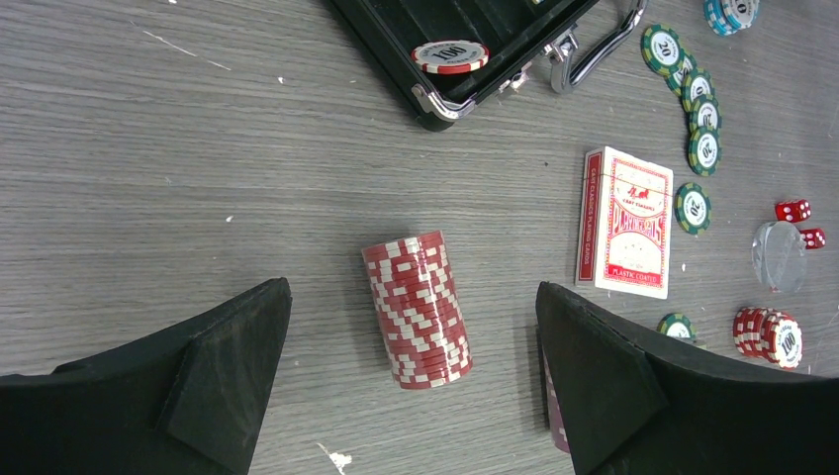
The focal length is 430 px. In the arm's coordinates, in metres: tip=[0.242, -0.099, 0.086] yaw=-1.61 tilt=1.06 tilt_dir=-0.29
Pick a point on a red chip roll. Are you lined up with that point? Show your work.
Red chip roll: pixel (406, 262)
Going straight down, the gripper lands at: (352, 293)
Error right in the image ~ 0.014 m
Error up in the image ~ 0.013 m
Image right, in the arm's axes = (cos(yaw), sin(yaw)) = (cos(-1.61), sin(-1.61)) = (-0.039, -0.999)
Image up, in the arm's axes = (-sin(yaw), cos(yaw)) = (0.999, -0.039)
Move = error right * image right + error up * image up = 0.014 * (-0.039, -0.999) + 0.013 * (0.999, -0.039) = (0.012, -0.014) m
Goal = tip + move = (0.242, -0.099) + (0.012, -0.014) = (0.254, -0.113) m
Length of the move = sqrt(0.012**2 + (-0.014)**2) = 0.018 m
Lined up (within 0.02 m)? 0.018 < 0.02, so yes
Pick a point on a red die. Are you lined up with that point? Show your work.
Red die: pixel (793, 212)
Going straight down, the gripper lands at: (352, 293)
Error right in the image ~ 0.385 m
Error up in the image ~ 0.071 m
Image right, in the arm's axes = (cos(yaw), sin(yaw)) = (cos(-1.61), sin(-1.61)) = (-0.039, -0.999)
Image up, in the arm's axes = (-sin(yaw), cos(yaw)) = (0.999, -0.039)
Move = error right * image right + error up * image up = 0.385 * (-0.039, -0.999) + 0.071 * (0.999, -0.039) = (0.056, -0.387) m
Goal = tip + move = (0.242, -0.099) + (0.056, -0.387) = (0.298, -0.486) m
Length of the move = sqrt(0.056**2 + (-0.387)**2) = 0.391 m
Lined up (within 0.02 m)? 0.391 >= 0.02, so no
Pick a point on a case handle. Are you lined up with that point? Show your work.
Case handle: pixel (566, 78)
Going straight down, the gripper lands at: (352, 293)
Error right in the image ~ 0.124 m
Error up in the image ~ 0.131 m
Image right, in the arm's axes = (cos(yaw), sin(yaw)) = (cos(-1.61), sin(-1.61)) = (-0.039, -0.999)
Image up, in the arm's axes = (-sin(yaw), cos(yaw)) = (0.999, -0.039)
Move = error right * image right + error up * image up = 0.124 * (-0.039, -0.999) + 0.131 * (0.999, -0.039) = (0.126, -0.129) m
Goal = tip + move = (0.242, -0.099) + (0.126, -0.129) = (0.368, -0.228) m
Length of the move = sqrt(0.126**2 + (-0.129)**2) = 0.180 m
Lined up (within 0.02 m)? 0.180 >= 0.02, so no
